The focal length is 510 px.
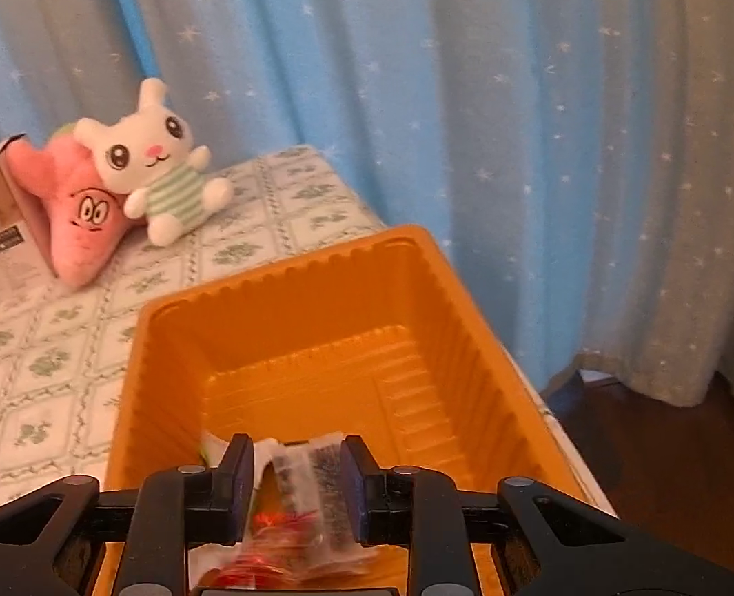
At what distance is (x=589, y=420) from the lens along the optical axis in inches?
45.85

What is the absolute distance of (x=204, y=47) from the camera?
2.156ft

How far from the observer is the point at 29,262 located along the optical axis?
1.829 ft

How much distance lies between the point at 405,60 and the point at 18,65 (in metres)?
0.648

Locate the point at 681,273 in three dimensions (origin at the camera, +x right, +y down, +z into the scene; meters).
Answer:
(0.665, -0.058, 0.944)

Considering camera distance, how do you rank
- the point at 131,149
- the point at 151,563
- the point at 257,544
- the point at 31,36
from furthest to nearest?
the point at 31,36, the point at 131,149, the point at 257,544, the point at 151,563

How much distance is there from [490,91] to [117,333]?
0.635 m

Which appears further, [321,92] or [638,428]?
[638,428]

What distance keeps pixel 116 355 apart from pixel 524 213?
0.701 meters

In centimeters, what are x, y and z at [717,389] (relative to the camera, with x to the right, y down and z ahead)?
(93.8, 22.2, 112.6)

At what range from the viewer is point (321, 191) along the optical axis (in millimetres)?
602

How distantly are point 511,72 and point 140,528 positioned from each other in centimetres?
79.8

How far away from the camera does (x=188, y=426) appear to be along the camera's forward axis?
1.059 feet

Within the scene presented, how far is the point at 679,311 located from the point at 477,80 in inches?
26.42

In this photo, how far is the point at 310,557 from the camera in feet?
0.754

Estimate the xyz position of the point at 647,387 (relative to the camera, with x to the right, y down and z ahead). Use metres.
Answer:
(0.709, 0.210, 1.147)

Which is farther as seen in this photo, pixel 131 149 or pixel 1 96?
pixel 1 96

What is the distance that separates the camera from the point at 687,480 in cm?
97.3

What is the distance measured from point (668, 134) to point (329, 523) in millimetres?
921

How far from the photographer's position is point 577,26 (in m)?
0.715

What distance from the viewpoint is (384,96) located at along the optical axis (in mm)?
783

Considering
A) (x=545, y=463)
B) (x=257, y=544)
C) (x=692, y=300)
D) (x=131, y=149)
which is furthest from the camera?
(x=692, y=300)

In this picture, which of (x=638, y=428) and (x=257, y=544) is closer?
(x=257, y=544)
